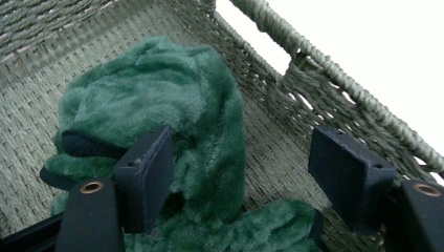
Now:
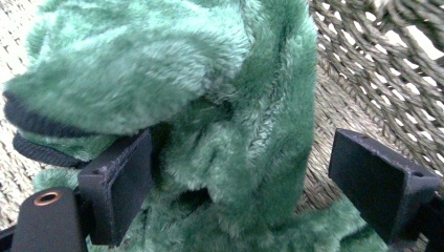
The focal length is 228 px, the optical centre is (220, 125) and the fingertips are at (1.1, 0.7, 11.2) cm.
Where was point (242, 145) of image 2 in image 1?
[203, 162]
